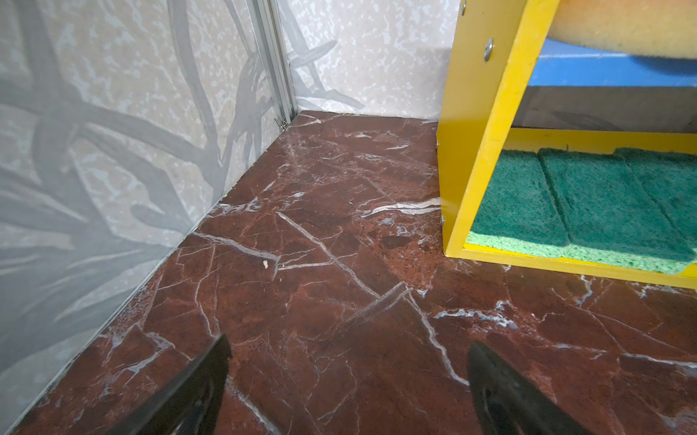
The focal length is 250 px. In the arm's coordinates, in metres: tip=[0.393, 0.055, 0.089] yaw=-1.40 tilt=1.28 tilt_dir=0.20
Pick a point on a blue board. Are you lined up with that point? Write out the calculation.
Blue board: pixel (570, 65)
Spot straight below the gripper: (355, 407)
Error right in the picture ≈ 0.104 m
Error up in the picture ≈ 0.087 m
Picture right, in the arm's axes = (cos(yaw), sin(yaw)) = (cos(-1.40), sin(-1.40)) = (0.170, -0.985)
Picture up, in the arm's axes = (-sin(yaw), cos(yaw)) = (0.985, 0.170)
Move = error right * picture right + error up * picture up = 0.104 * (0.170, -0.985) + 0.087 * (0.985, 0.170) = (0.103, -0.088) m
Target = tip + move = (0.393, 0.055) + (0.103, -0.088) = (0.496, -0.033) m
Distance to move = sqrt(0.103^2 + (-0.088)^2) = 0.135 m
Lined up (within 0.02 m)? 0.135 >= 0.02, so no
